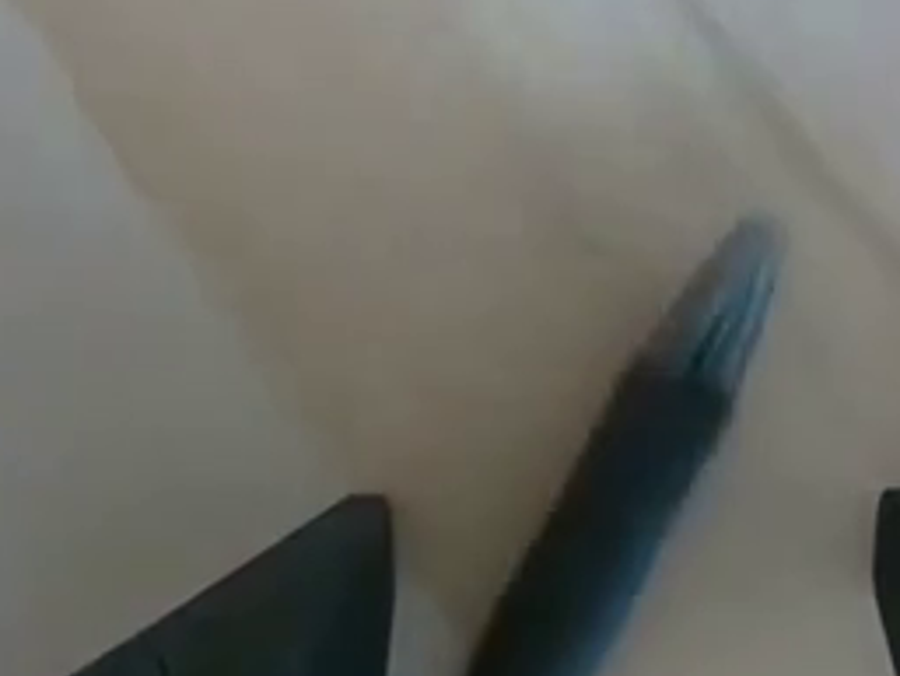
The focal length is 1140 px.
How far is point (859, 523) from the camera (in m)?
0.112
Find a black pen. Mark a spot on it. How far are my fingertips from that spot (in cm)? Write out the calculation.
Where the fingertips would meet: pixel (636, 531), depth ≈ 10.9 cm
Black pen: pixel (579, 576), depth ≈ 10.9 cm
Forward = object depth − fingertip depth = 10.9 − 10.9 = 0.0 cm
Right of the fingertips ≈ -0.5 cm
Down from the fingertips ≈ 0.4 cm
Total distance = √(forward² + right² + down²) = √(0.0² + (-0.5)² + 0.4²) = 0.6 cm
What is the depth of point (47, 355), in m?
0.109
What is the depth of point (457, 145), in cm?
10.7
